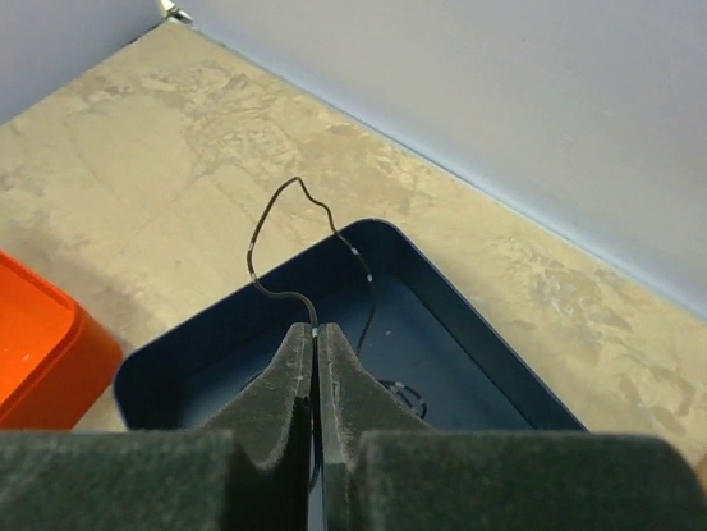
1. What's the depth to pixel (505, 214), in millimetres? Return JSON.
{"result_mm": 396}
2. Depth to pixel (499, 412), please. [millimetres] Return JSON.
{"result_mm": 314}
3. How much distance lies between pixel (505, 214) and pixel (499, 412), point to point, in millimetres? Return JSON.
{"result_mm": 146}
4. Which is the closer of the two, pixel (150, 474) or pixel (372, 287)? Return JSON.
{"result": "pixel (150, 474)"}
5. How much distance separates the camera from pixel (660, 245), in millimetres? Return JSON.
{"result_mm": 337}
6. How distant is pixel (178, 198) from pixel (372, 287), in millimetres? Return JSON.
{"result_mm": 181}
7. For this image, determine the depth of pixel (178, 198). [millimetres] Return JSON.
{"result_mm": 437}
8. In this picture, how far from the camera is pixel (655, 152), in millimetres? Return JSON.
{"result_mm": 300}
